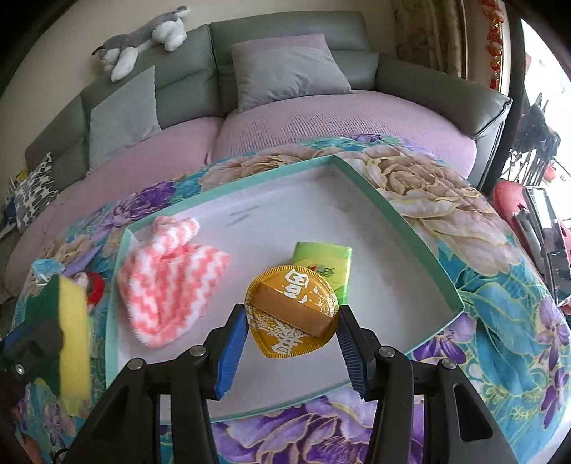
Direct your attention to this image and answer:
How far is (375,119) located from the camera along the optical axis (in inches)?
17.03

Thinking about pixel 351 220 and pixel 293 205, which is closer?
pixel 351 220

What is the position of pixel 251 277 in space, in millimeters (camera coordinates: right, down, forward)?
(-34, 23, 195)

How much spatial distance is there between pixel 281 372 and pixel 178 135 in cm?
72.2

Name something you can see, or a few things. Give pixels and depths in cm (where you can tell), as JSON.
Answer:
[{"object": "plush husky", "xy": [143, 36]}, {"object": "pink-and-white zigzag cloth", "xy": [168, 278], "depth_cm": 17.4}, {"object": "lilac cover", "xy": [321, 118], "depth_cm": 45.1}, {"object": "green packet", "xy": [323, 262], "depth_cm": 16.6}, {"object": "gold round packet", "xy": [293, 314], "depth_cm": 11.0}, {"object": "floral blanket", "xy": [464, 228], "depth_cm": 17.7}]

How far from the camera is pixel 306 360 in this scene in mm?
145

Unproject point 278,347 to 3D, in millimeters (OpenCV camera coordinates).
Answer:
(-6, 52, 111)

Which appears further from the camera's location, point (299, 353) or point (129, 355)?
point (129, 355)

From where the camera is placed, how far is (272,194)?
26.3 centimetres

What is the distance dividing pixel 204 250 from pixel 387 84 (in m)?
1.025

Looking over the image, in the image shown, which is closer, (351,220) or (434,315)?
(434,315)

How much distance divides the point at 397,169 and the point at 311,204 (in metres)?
0.145

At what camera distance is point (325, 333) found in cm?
11.0

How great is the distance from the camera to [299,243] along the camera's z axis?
7.19 inches

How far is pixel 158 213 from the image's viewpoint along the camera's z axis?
23.6cm

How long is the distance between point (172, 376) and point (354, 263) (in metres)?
0.166

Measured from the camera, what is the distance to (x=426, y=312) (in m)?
0.148

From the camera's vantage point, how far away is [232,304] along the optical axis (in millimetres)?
181
